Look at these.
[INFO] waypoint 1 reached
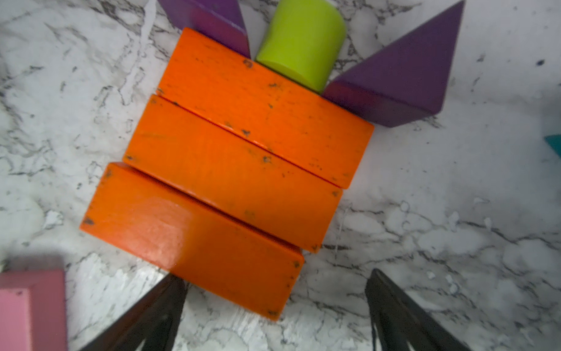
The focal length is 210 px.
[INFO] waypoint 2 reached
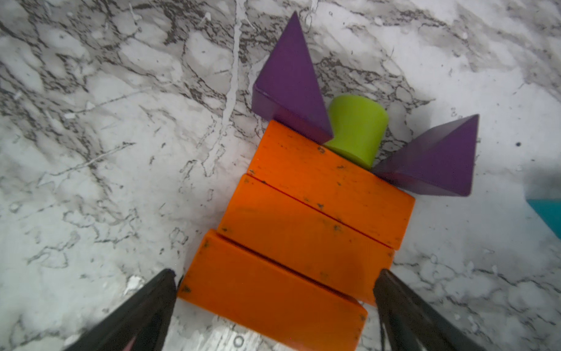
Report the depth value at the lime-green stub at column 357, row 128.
10.9cm.
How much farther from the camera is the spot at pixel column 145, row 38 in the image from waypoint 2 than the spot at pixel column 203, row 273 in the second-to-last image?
2.4cm.
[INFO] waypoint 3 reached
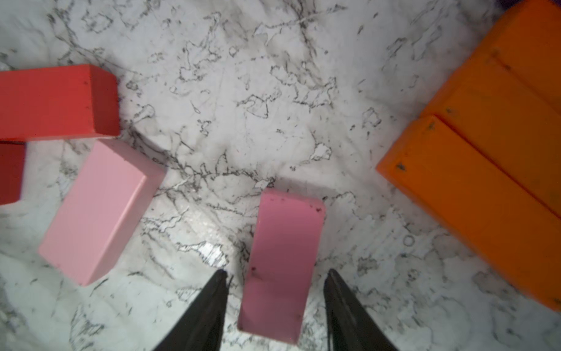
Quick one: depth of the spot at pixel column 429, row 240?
10.3cm.
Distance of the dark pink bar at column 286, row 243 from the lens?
9.0cm.
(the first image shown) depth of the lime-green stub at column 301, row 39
8.3cm.
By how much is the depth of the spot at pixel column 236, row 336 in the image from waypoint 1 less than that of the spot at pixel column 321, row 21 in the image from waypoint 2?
2.5cm.
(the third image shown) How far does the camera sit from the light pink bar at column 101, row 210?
9.5cm.
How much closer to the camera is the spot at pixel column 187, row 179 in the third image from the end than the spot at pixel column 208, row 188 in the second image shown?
2.7cm.
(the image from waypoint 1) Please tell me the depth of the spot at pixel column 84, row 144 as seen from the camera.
9.5cm.
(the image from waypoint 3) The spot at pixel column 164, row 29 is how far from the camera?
10.2cm.
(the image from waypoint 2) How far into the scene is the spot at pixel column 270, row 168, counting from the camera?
10.2cm.
